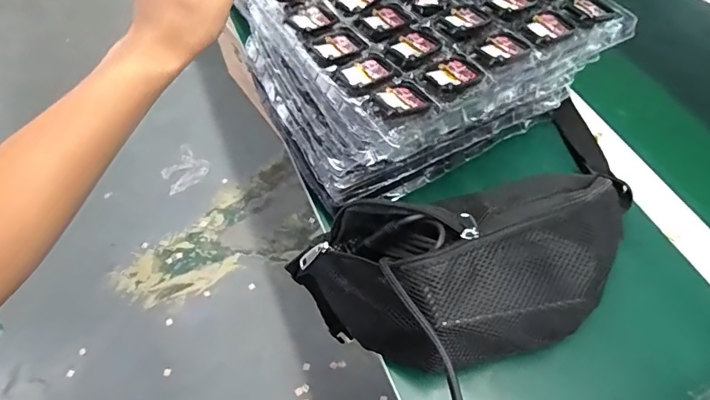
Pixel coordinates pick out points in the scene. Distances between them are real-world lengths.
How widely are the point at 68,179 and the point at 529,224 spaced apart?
343 mm

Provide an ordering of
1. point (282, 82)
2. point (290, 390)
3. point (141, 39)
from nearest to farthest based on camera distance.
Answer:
1. point (141, 39)
2. point (282, 82)
3. point (290, 390)

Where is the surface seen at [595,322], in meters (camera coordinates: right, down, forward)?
(0.214, 0.109, 0.410)

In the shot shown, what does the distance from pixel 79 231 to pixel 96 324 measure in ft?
0.836

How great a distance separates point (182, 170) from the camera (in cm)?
137.3

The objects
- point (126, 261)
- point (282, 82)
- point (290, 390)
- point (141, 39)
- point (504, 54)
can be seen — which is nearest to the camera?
point (141, 39)

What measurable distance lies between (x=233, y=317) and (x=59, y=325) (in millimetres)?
442

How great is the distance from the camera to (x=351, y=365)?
106.9 cm

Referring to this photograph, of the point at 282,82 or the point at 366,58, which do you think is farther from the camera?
the point at 282,82

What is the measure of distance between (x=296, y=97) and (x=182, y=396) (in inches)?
34.45

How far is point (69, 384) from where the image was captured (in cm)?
108.6

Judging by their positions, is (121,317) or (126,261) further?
(126,261)

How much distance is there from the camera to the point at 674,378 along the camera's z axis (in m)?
0.374

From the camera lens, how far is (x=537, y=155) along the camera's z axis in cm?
51.4

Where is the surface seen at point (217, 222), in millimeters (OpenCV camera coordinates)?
(-390, 63, 1301)

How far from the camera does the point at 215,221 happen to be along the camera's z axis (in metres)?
1.301

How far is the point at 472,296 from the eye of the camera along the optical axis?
13.29 inches

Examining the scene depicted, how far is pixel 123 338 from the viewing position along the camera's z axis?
1118mm

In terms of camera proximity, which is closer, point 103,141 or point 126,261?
point 103,141

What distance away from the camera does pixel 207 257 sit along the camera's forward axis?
1.250m

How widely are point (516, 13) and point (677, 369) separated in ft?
1.101

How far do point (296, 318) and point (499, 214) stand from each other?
2.857 feet

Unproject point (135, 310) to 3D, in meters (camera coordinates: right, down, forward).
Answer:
(-0.551, 0.277, 1.158)
